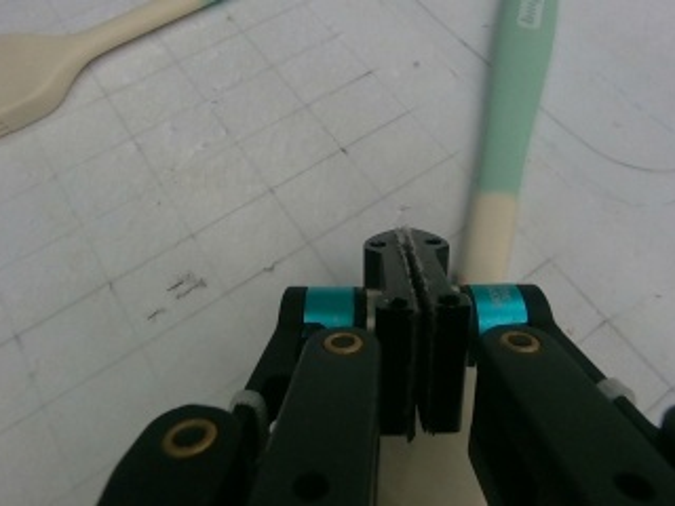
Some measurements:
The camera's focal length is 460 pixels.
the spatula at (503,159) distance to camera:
122 mm
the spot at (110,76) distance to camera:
145 mm
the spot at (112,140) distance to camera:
135 mm
